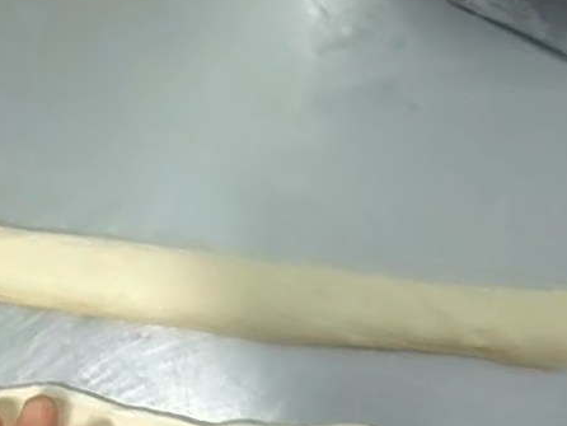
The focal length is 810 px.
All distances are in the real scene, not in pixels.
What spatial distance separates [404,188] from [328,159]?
42 mm

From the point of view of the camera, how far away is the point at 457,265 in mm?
408

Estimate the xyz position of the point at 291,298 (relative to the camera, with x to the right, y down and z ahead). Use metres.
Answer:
(0.004, 0.039, 0.368)

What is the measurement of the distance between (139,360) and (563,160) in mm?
231

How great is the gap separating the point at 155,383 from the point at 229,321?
46 mm

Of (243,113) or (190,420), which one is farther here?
(243,113)

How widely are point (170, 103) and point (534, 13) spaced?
0.19 meters

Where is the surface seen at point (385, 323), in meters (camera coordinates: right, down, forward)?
(0.046, 0.049, 0.357)

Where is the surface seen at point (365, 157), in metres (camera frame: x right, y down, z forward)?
(0.042, -0.029, 0.412)

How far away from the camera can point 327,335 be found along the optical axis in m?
0.36

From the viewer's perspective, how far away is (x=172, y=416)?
372 millimetres

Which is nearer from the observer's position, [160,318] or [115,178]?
[160,318]

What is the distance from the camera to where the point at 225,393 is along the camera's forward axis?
0.38 metres

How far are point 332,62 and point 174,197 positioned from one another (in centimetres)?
10.7

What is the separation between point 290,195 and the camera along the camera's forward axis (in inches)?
16.30

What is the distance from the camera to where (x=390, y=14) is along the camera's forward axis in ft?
1.38

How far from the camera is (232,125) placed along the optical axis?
42.2 centimetres

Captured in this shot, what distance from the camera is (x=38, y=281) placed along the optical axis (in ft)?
1.26

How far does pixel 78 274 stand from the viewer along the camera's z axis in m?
0.38

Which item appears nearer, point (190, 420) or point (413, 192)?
point (190, 420)

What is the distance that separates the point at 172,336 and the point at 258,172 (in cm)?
9.4
